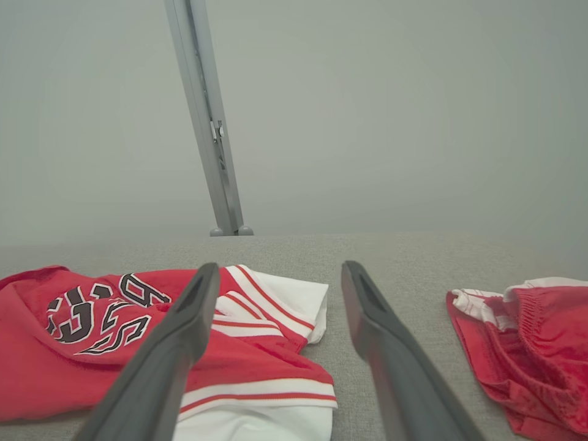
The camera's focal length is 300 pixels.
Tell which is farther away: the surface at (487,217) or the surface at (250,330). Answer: the surface at (487,217)
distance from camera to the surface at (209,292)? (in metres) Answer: ~0.088 meters
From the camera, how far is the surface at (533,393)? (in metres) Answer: ~0.188 meters
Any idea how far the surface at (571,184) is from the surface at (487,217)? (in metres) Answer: ~0.169 meters
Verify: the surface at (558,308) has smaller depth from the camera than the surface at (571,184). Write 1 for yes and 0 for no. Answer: 1
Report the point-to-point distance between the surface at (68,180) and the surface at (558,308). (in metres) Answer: ~0.976 meters
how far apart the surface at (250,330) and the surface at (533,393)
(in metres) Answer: ~0.193 meters
